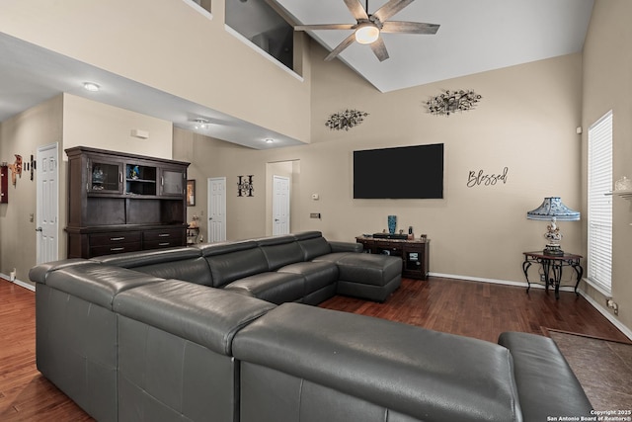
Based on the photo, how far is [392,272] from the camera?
3.88m

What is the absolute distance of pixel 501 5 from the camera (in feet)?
12.4

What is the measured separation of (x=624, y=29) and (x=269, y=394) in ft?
13.7

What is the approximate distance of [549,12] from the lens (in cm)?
379

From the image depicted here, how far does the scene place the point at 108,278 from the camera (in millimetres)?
1669

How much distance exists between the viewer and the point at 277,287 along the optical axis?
2.96 meters

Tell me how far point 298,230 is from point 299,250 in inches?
104

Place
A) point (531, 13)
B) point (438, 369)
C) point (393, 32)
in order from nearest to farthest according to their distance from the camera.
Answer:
1. point (438, 369)
2. point (393, 32)
3. point (531, 13)

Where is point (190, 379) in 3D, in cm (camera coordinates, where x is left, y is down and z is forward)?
(50, 66, 119)

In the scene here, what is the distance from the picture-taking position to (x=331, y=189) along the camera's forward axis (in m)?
6.35

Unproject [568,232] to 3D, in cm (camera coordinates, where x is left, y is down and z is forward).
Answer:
(-360, 31, 432)

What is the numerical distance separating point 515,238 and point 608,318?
1.62 m

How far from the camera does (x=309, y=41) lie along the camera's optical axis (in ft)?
21.0

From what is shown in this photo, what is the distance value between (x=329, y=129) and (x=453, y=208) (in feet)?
9.50

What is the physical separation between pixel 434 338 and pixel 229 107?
13.9 ft

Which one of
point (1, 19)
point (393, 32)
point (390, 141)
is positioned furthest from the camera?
point (390, 141)

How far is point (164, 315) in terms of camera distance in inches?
49.6

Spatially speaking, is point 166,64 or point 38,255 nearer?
point 166,64

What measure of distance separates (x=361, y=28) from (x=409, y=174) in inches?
114

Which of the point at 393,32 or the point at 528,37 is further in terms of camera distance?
the point at 528,37

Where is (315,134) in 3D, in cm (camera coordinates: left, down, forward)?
(1, -163, 648)

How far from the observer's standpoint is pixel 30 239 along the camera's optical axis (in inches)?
177
